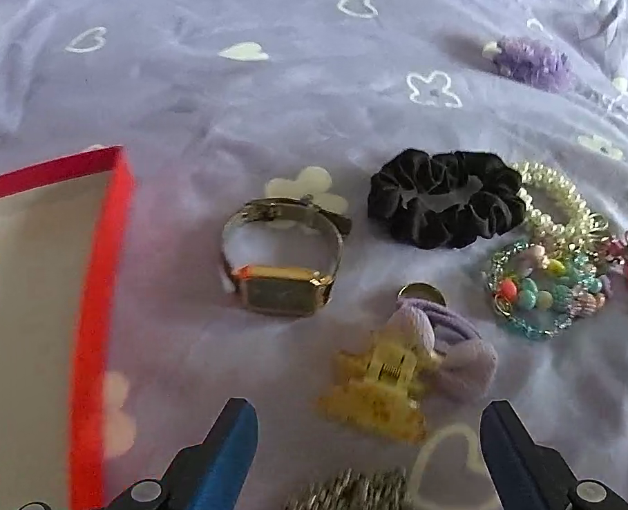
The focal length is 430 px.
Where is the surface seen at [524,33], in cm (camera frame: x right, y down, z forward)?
(23.1, -26.4, 40.1)

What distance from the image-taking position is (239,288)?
181mm

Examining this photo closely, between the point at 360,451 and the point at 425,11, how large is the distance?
15.89 inches

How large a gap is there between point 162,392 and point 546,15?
22.72 inches

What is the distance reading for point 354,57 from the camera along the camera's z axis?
30.4cm

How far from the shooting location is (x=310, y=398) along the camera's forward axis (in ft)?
0.51

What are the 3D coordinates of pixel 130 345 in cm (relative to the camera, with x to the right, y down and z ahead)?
(-7.9, 3.6, 16.8)

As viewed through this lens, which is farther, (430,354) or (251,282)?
(251,282)

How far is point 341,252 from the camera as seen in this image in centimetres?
19.8

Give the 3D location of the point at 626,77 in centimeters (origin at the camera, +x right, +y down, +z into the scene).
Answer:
(41.6, -26.2, 43.6)

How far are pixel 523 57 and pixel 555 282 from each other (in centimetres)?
23.3

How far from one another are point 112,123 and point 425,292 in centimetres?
22.3

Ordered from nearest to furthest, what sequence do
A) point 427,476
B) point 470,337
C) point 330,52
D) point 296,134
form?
point 427,476 < point 470,337 < point 296,134 < point 330,52

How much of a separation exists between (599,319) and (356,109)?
0.19 m

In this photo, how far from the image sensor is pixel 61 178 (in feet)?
0.69

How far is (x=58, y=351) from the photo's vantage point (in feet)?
0.53

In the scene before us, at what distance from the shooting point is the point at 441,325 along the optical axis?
16.8 cm

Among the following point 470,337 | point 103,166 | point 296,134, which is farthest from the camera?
point 296,134

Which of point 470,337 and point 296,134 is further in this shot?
point 296,134

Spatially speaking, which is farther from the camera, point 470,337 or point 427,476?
point 470,337

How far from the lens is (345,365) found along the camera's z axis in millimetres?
154

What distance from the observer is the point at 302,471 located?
13.8 centimetres

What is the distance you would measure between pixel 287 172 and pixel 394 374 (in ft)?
0.42
